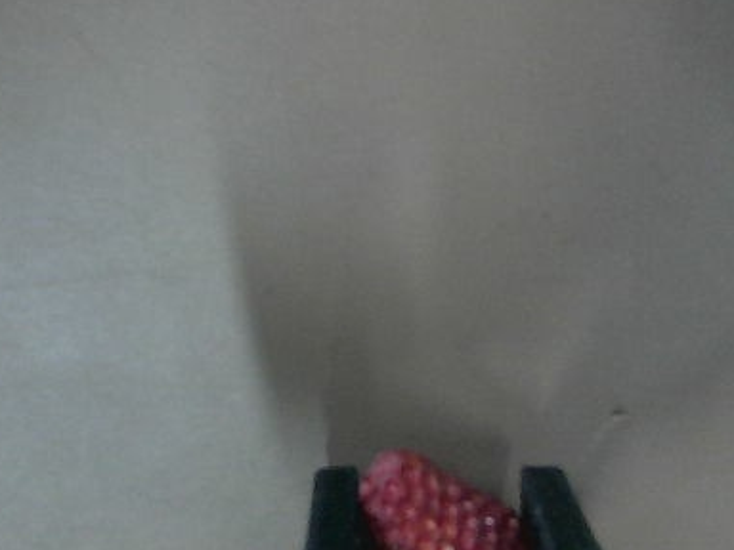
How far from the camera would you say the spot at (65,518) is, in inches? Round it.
6 inches.
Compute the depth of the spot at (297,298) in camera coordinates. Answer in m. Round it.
0.15 meters.
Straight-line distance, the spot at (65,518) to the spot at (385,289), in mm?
69 millimeters.
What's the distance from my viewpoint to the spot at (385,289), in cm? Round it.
15 centimeters.
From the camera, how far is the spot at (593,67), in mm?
136 millimeters.
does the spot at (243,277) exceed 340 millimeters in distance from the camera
No.
